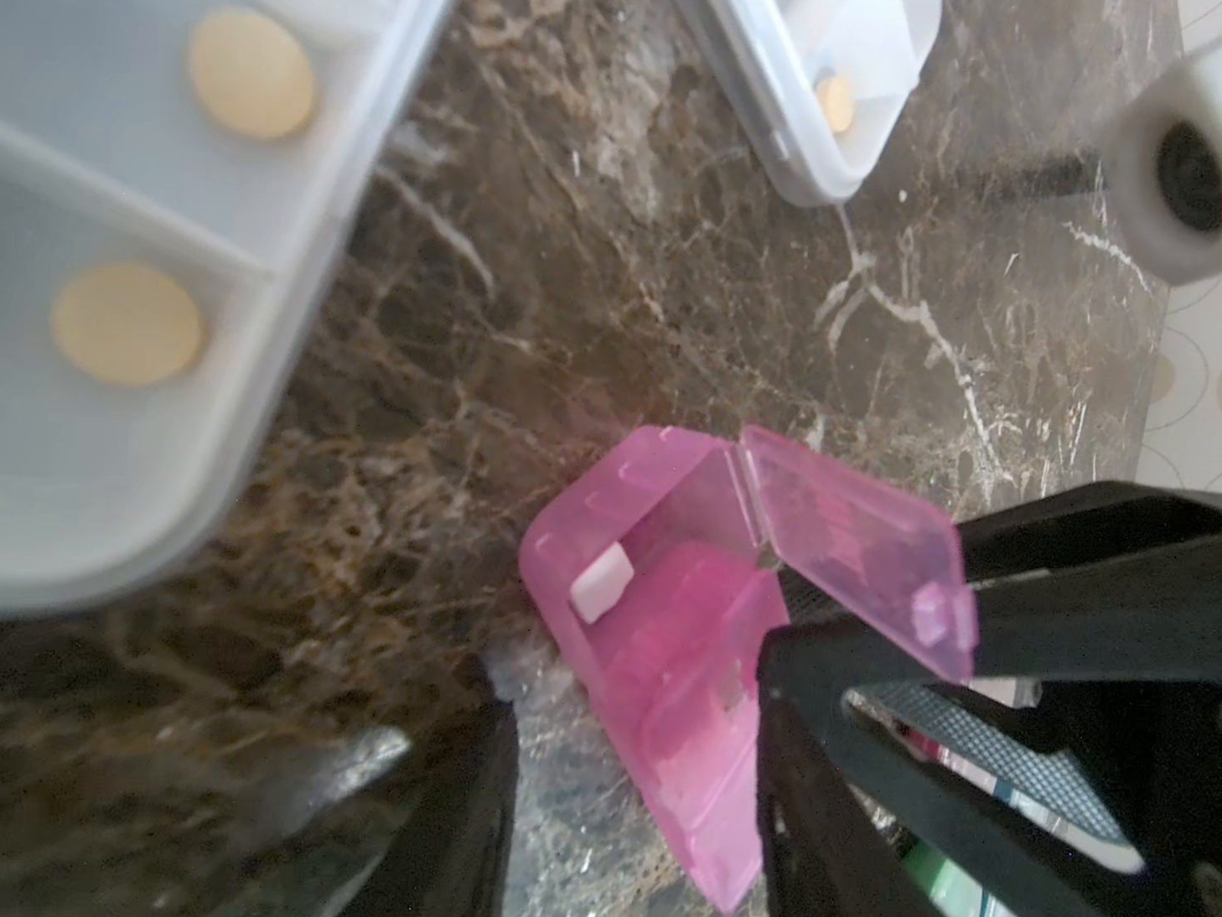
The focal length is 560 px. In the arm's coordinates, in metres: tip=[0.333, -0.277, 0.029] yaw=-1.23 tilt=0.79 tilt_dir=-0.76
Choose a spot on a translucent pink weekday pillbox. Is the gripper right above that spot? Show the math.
Translucent pink weekday pillbox: at (627, 584)
Where the gripper would land: (634, 734)
Offset right in the picture ~ 0.007 m
Offset up in the picture ~ 0.020 m
Picture right, in the arm's axes = (cos(yaw), sin(yaw)) = (cos(-1.23), sin(-1.23)) = (0.334, -0.942)
Picture up, in the arm's axes = (-sin(yaw), cos(yaw)) = (0.942, 0.334)
Move = offset right * picture right + offset up * picture up = 0.007 * (0.334, -0.942) + 0.020 * (0.942, 0.334) = (0.021, 0.000) m
New position = tip + move = (0.333, -0.277) + (0.021, 0.000) = (0.354, -0.277) m
Length of the move = sqrt(0.021**2 + 0.000**2) = 0.021 m
Lined up (within 0.02 m)? 0.021 >= 0.02, so no
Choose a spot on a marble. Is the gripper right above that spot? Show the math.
Marble: at (168, 752)
Where the gripper would land: (634, 734)
Offset right in the picture ~ -0.059 m
Offset up in the picture ~ 0.017 m, ignoring height (the point only appears below the landing spot because of the viewpoint)
Picture right, in the arm's axes = (cos(yaw), sin(yaw)) = (cos(-1.23), sin(-1.23)) = (0.334, -0.942)
Picture up, in the arm's axes = (-sin(yaw), cos(yaw)) = (0.942, 0.334)
Move = offset right * picture right + offset up * picture up = -0.059 * (0.334, -0.942) + 0.017 * (0.942, 0.334) = (-0.004, 0.061) m
New position = tip + move = (0.333, -0.277) + (-0.004, 0.061) = (0.329, -0.216) m
Length of the move = sqrt((-0.004)**2 + 0.061**2) = 0.061 m
Lined up (within 0.02 m)? 0.061 >= 0.02, so no
